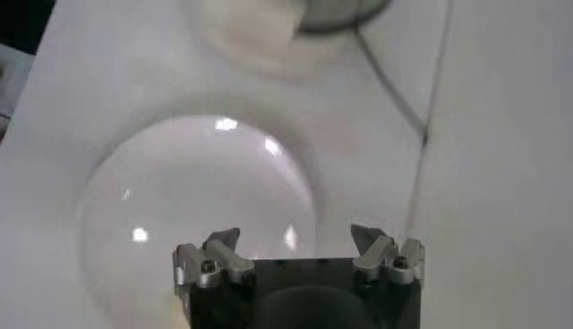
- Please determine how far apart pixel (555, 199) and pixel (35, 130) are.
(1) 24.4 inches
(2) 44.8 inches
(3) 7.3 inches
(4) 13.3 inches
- 1
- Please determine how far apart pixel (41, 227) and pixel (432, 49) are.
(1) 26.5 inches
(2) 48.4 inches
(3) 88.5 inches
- 1
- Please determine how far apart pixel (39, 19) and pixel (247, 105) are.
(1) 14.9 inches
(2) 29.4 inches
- 2
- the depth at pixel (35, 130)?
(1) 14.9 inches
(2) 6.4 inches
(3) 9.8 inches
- 1
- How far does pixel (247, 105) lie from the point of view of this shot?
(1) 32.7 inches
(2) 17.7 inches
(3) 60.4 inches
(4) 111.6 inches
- 2
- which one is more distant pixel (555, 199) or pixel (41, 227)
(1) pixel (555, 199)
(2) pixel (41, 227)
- 2
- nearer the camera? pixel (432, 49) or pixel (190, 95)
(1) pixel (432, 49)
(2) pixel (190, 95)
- 2
